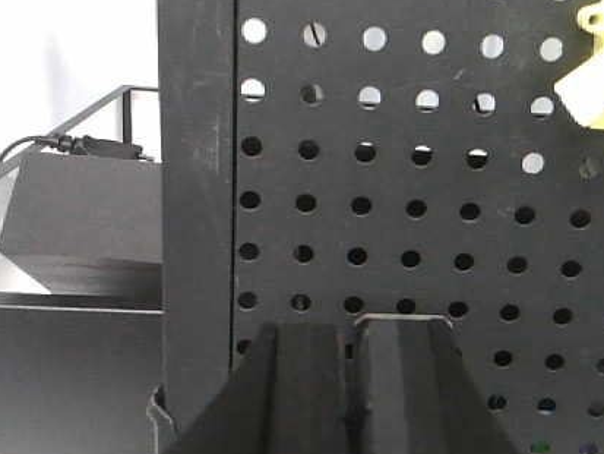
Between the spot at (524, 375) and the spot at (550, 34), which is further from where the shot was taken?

spot at (524, 375)

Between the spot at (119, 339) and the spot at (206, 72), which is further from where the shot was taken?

spot at (119, 339)

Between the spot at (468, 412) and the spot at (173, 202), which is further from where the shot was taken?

spot at (173, 202)

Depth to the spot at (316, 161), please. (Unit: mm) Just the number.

198

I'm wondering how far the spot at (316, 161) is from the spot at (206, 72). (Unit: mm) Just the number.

38

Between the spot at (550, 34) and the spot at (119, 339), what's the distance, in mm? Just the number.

172

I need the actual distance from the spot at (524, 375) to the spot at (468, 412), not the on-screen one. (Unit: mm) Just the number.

143

